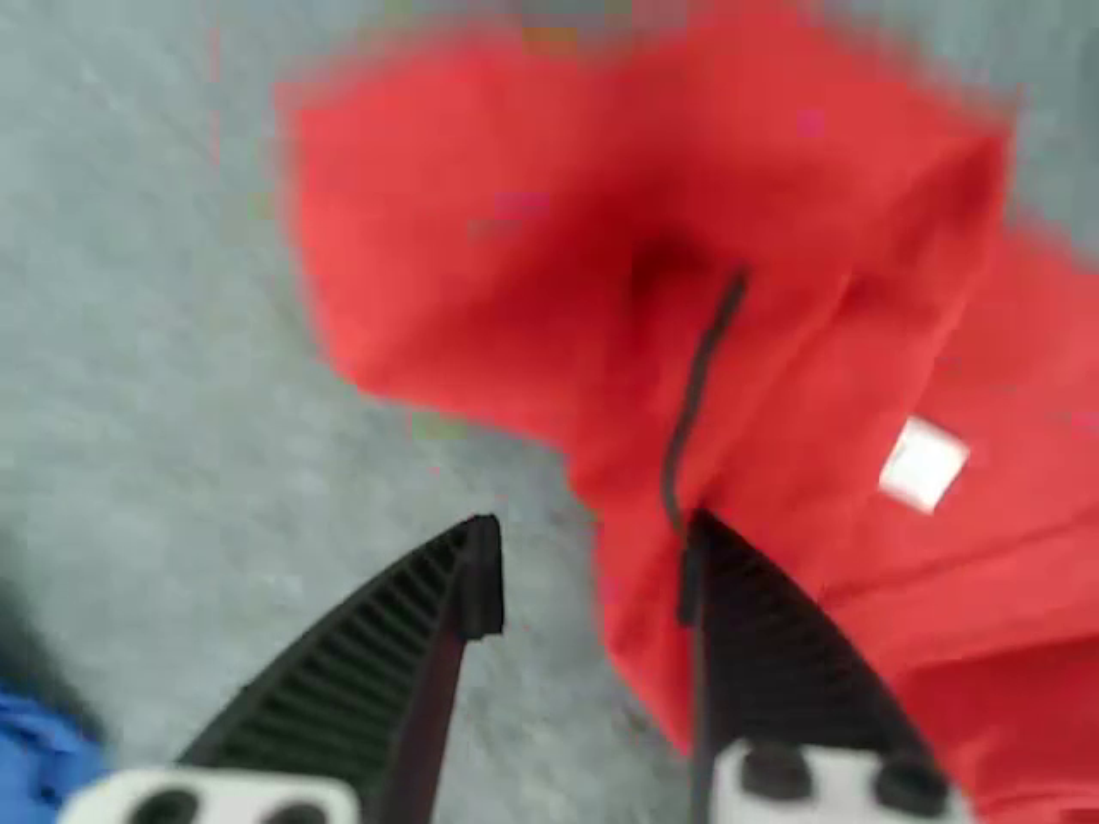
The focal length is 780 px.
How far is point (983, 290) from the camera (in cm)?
15.5
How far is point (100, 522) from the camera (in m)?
0.202
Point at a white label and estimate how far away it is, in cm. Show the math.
Location: (924, 462)
Endpoints: (905, 502), (941, 430)
Apparent size = √((941 - 905)² + (502 - 430)²) = 80 px
Actual size ≈ 1.7 cm
Distance from the camera = focal length × actual size / apparent size = 780 × 1.7 / 80 = 16.6 cm
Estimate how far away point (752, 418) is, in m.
0.160
